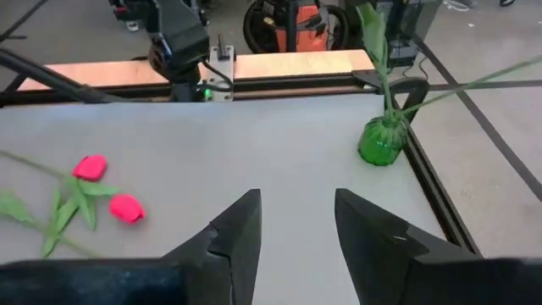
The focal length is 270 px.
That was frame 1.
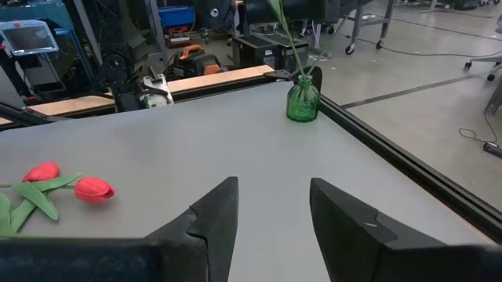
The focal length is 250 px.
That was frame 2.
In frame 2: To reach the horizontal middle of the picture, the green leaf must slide right.
